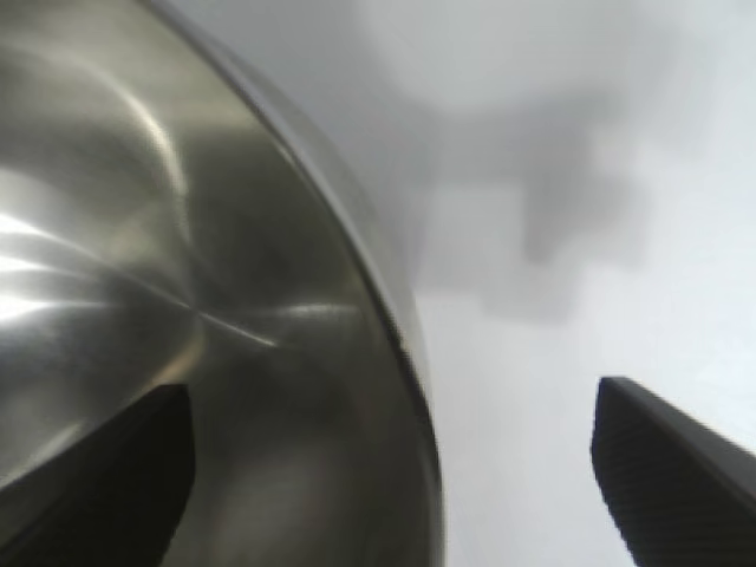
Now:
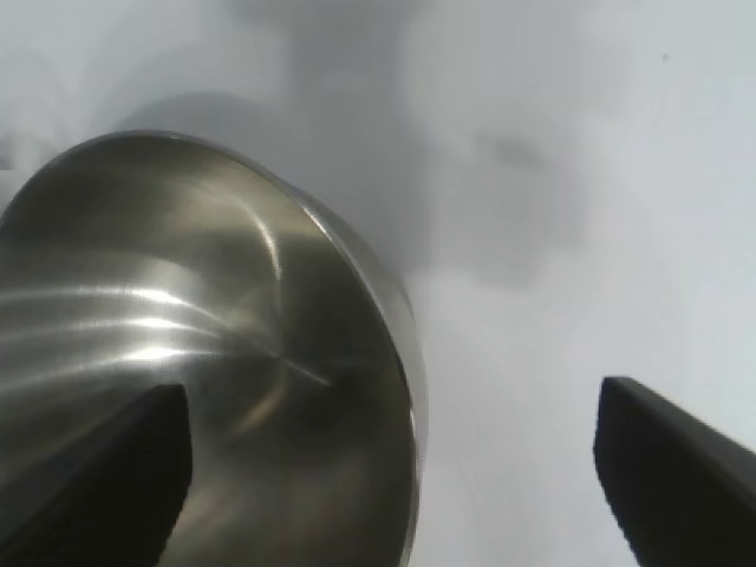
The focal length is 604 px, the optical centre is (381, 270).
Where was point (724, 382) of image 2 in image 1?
out of view
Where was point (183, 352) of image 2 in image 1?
[45, 305]
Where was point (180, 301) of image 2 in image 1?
[27, 229]
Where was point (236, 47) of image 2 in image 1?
out of view
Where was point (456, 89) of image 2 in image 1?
out of view
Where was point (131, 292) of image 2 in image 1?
out of view
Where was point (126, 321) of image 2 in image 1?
out of view
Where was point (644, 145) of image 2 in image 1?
out of view
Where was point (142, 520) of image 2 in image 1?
on the gripper
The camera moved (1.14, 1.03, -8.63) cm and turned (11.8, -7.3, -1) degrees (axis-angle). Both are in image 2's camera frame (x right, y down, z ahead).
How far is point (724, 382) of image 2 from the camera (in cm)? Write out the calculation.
Same point in image 1: out of view, so can't triangulate
Estimated depth ≈ 22.4 cm
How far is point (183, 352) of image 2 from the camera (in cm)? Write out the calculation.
Same point in image 1: (45, 305)
Lens distortion: small
Corrected for the turn = (45, 305) rotated by (-11.8, 7.3, 1) degrees = (129, 422)
Parallax in y = 422 − 352 = 70 px
Pixels from centre = 422 − 270 = 152 px
Depth = (focal length × move down − pixels from centre × move ahead) ÷ parallax = (604 × 1.03 − 152 × (-8.63)) ÷ 70 = (622.12 − (-1311.76)) ÷ 70 = 1933.88 ÷ 70 = 27.6 cm
